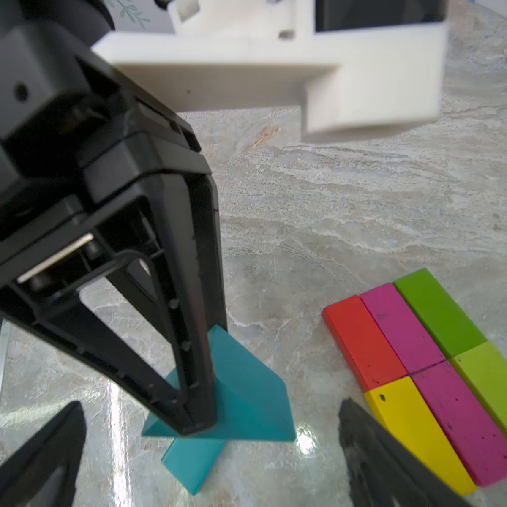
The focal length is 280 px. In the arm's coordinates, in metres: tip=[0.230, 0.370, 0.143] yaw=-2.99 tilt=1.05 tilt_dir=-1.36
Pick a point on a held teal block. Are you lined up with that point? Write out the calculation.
Held teal block: at (249, 394)
Where the gripper would land if it went straight down: (218, 415)
Gap right in the picture ≈ 0.010 m
Gap up in the picture ≈ 0.007 m
Picture right, in the arm's axes = (cos(yaw), sin(yaw)) = (cos(-2.99), sin(-2.99)) = (-0.989, -0.151)
Picture up, in the arm's axes = (-sin(yaw), cos(yaw)) = (0.151, -0.989)
Move = gap right × picture right + gap up × picture up = 0.010 × (-0.989, -0.151) + 0.007 × (0.151, -0.989) = (-0.009, -0.008) m
New position = tip + move = (0.230, 0.370) + (-0.009, -0.008) = (0.221, 0.362) m
Distance to move = √((-0.009)² + (-0.008)²) = 0.012 m
Lined up (within 0.02 m)? 0.012 < 0.02, so yes
